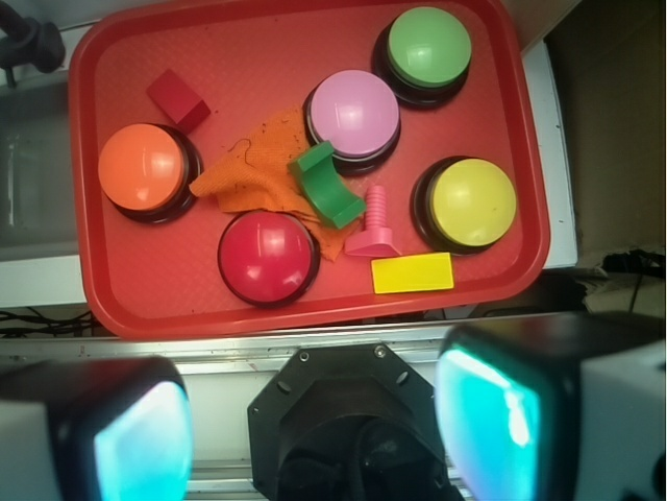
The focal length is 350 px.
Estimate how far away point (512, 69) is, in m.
0.307
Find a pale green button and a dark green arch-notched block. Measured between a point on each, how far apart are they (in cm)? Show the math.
Pale green button: at (427, 47), depth: about 27.7 cm
Dark green arch-notched block: at (325, 185), depth: about 27.3 cm
Offset across the image: about 14.6 cm
Depth offset = 27.7 - 27.3 = 0.4 cm
Straight-line distance = sqrt(offset across the image^2 + depth offset^2) = sqrt(14.6^2 + 0.4^2) = 14.6 cm
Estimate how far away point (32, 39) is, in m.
0.272
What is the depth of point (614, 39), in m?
0.259
